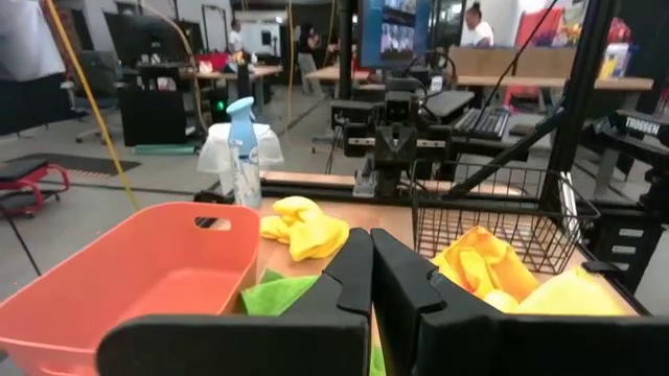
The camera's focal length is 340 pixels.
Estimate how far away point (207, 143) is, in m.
2.709
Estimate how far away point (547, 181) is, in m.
0.757
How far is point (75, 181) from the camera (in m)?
3.428
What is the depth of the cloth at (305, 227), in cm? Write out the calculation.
Actual size ≈ 8.8 cm
Opposite edges: (289, 249), (319, 209)
Size in pixels = sqrt((319 - 289)^2 + (249 - 209)^2) = 50 px
Depth = focal length * actual size / size in pixels = 340 * 8.8 / 50 = 59.8 cm
